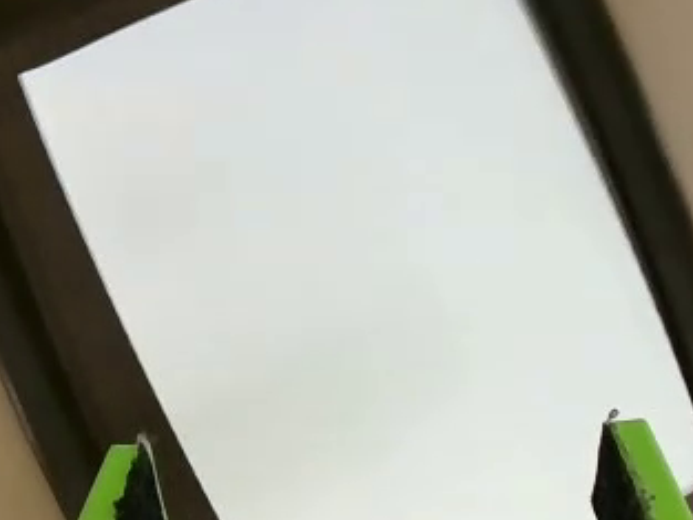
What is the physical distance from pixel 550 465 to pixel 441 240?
112 millimetres

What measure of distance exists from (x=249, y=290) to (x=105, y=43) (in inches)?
4.71

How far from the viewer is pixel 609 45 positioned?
12.60 inches

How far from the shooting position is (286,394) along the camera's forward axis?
0.33m

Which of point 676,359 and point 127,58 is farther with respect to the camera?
point 676,359

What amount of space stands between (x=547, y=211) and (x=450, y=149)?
50 millimetres

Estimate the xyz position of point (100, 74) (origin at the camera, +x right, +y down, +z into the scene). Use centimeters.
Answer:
(-10.2, -7.6, 31.5)

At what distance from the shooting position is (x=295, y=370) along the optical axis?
12.89 inches

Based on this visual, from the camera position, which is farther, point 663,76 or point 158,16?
point 663,76

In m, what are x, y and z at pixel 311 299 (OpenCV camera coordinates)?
(-0.014, 0.016, 0.327)

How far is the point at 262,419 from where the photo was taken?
1.071ft

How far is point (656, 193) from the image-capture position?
1.077 ft

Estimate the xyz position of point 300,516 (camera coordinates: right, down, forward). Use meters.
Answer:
(-0.019, 0.109, 0.329)

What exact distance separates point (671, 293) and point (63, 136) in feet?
0.89

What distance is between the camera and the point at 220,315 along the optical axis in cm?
32.4

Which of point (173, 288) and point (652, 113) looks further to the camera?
point (652, 113)

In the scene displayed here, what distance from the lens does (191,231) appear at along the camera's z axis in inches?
12.66

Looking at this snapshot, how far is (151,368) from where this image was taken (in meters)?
0.32

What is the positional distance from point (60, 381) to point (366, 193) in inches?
5.91

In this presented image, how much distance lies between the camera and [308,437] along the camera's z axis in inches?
12.94

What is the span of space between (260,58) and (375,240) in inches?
3.50
